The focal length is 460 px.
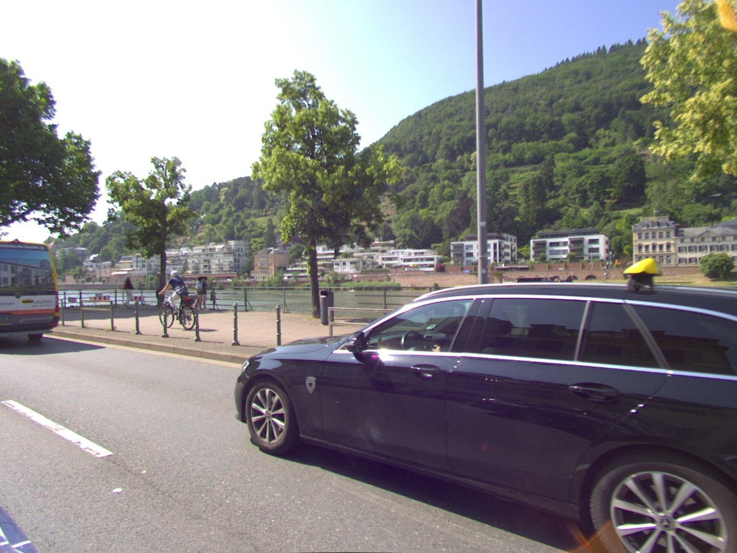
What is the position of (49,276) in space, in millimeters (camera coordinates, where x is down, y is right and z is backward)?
(1, -8093, -11327)

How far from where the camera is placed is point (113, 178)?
2197 centimetres

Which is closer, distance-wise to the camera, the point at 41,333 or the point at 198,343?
the point at 198,343

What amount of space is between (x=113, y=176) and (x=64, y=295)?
12.5 m

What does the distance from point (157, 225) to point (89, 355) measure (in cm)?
1609

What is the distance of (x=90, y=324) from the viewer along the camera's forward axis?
52.4 feet

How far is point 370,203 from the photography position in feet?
47.9

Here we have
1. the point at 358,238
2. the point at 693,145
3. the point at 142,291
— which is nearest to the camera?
the point at 693,145

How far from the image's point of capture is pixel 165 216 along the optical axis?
23557 millimetres

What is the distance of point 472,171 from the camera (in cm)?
657

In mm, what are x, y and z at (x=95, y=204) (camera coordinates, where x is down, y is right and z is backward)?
(-4443, -17433, -28582)

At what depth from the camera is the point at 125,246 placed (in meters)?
24.2

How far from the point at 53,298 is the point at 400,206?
9.85m

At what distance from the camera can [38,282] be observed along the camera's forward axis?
36.2 ft

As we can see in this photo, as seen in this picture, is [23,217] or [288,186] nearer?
[288,186]

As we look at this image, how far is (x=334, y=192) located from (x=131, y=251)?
1608cm

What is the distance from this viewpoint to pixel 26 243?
36.0 feet

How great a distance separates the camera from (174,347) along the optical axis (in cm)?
1003

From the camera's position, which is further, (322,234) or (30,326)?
(322,234)

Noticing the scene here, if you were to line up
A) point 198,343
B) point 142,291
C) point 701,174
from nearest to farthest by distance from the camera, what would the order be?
point 701,174 → point 198,343 → point 142,291

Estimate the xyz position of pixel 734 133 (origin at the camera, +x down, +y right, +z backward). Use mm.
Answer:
(-2060, 5434, -7076)

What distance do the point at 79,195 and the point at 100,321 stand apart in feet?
44.9

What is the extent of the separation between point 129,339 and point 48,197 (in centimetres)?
1918
